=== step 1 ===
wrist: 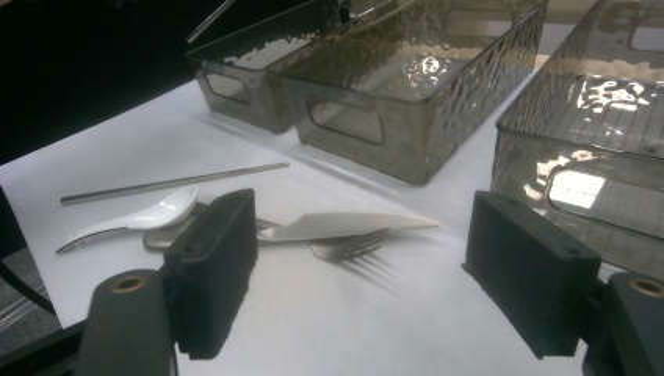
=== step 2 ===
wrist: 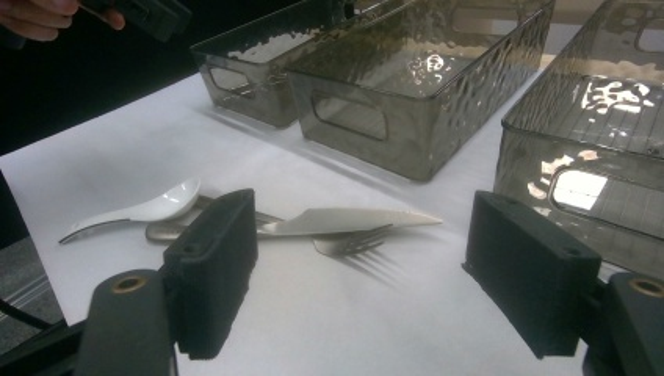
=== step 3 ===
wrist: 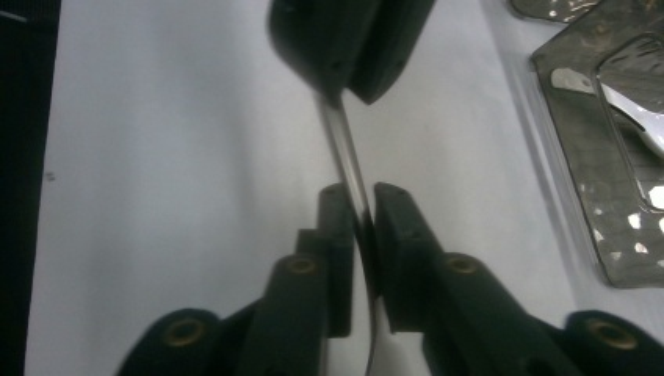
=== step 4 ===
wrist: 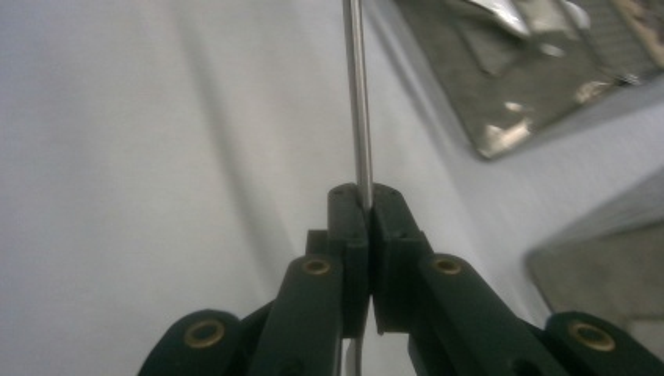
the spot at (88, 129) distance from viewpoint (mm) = 135
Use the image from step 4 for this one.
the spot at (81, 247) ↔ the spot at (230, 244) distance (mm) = 51
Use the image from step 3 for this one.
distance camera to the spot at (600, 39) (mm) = 178
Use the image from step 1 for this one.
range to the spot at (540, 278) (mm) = 73
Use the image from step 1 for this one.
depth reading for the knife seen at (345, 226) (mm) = 258
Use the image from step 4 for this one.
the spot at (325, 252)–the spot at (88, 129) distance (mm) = 117
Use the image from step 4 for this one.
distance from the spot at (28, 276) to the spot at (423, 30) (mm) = 218
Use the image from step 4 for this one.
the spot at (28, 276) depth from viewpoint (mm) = 113
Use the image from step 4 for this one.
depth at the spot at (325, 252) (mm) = 80
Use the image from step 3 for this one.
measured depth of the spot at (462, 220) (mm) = 163
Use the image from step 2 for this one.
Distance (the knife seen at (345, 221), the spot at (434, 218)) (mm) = 66
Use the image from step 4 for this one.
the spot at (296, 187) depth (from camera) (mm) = 155
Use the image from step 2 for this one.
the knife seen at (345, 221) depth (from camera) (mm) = 261
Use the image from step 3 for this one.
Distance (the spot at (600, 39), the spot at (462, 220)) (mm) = 123
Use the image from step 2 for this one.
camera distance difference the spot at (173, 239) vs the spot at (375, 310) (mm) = 72
